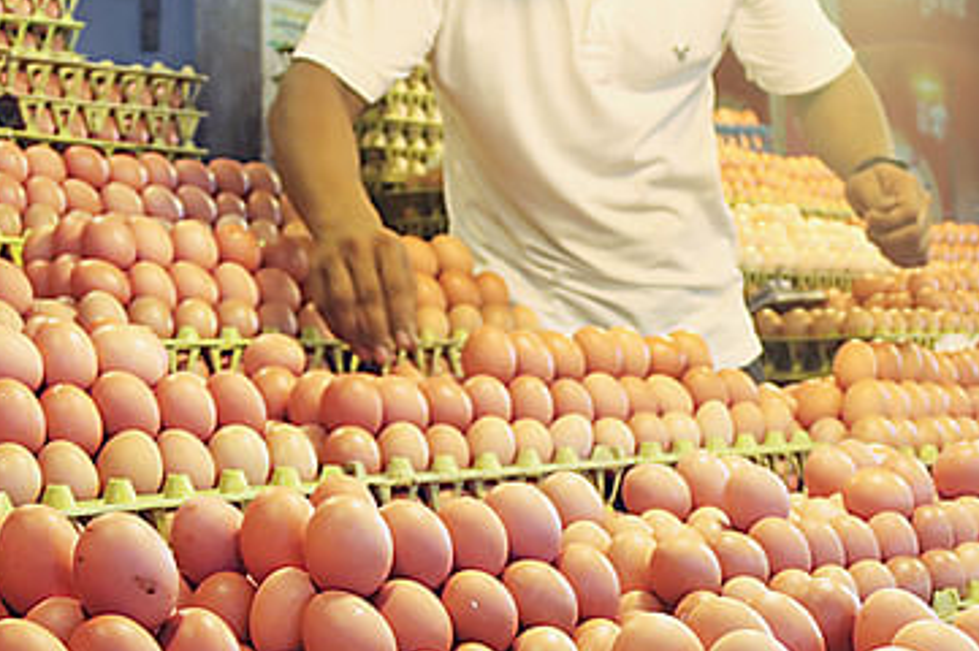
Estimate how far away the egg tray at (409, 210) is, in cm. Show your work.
Endpoints: (375, 209), (446, 209)
Physical span ≈ 19.3 cm
Span in pixels = 446 − 375 = 71 px
Focal length ≈ 1680 px
Distance from the camera = focal length × physical span ÷ span in pixels = 1680 × 19.3 ÷ 71 = 456.7 cm
